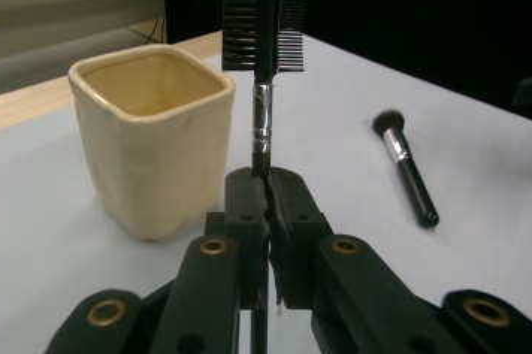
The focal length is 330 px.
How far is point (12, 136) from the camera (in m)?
0.30
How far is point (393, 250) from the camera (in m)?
0.26
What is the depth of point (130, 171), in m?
0.18
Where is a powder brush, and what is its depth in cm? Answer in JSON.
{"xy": [407, 168], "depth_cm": 31.8}
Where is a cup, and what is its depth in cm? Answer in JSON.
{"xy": [153, 136], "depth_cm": 16.8}
